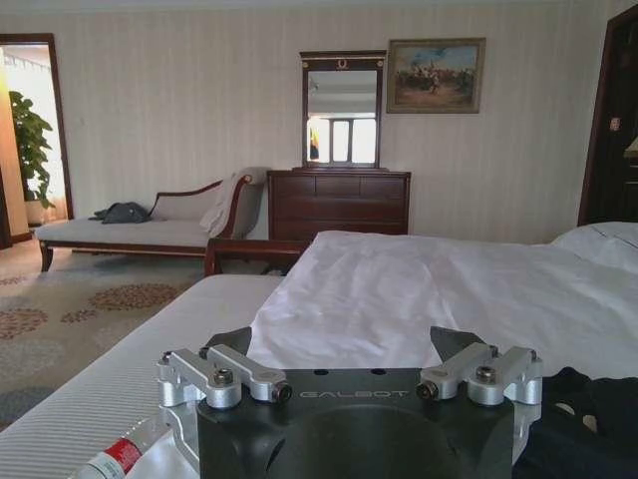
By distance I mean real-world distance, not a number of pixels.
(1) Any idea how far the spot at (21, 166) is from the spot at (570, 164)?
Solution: 5.85 m.
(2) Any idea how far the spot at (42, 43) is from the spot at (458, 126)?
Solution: 3.89 m.
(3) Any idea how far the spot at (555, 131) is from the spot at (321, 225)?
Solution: 2.16 m.
